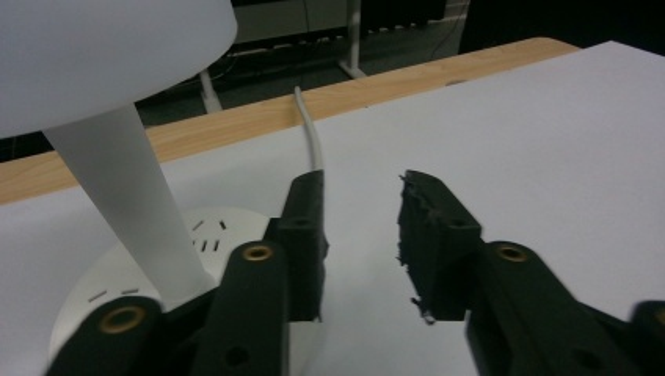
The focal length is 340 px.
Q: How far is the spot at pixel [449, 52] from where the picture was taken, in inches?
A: 79.1 inches.
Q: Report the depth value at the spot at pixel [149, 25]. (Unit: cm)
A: 6.7 centimeters.
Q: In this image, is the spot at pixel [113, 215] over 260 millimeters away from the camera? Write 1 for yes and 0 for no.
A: 0
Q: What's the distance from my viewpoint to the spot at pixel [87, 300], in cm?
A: 15.5 centimeters.
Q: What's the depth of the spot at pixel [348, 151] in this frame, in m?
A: 0.291 meters.
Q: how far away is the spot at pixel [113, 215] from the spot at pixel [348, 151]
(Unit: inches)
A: 8.1 inches.
